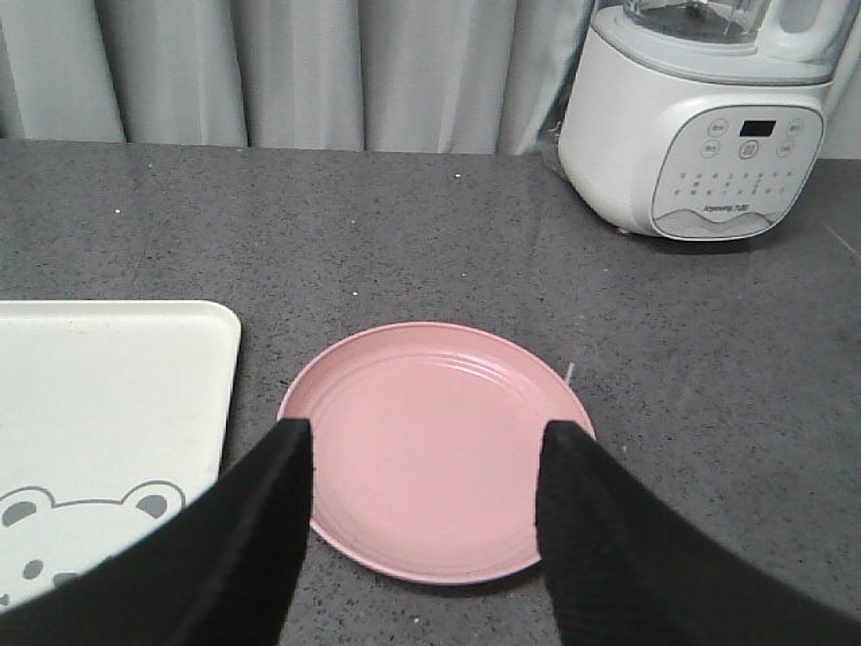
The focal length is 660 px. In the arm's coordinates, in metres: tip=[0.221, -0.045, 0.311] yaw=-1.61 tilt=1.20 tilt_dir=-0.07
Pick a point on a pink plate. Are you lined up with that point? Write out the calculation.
Pink plate: at (428, 413)
Spot straight below the gripper: below the picture
Offset right in the picture ≈ 0.027 m
Offset up in the picture ≈ 0.211 m
Picture right, in the arm's axes = (cos(yaw), sin(yaw)) = (cos(-1.61), sin(-1.61)) = (-0.039, -0.999)
Picture up, in the arm's axes = (-sin(yaw), cos(yaw)) = (0.999, -0.039)
Move = offset right * picture right + offset up * picture up = 0.027 * (-0.039, -0.999) + 0.211 * (0.999, -0.039) = (0.210, -0.035) m
New position = tip + move = (0.221, -0.045) + (0.210, -0.035) = (0.431, -0.080) m
Distance to move = sqrt(0.210^2 + (-0.035)^2) = 0.213 m
Lined up (within 0.02 m)? 0.213 >= 0.02, so no
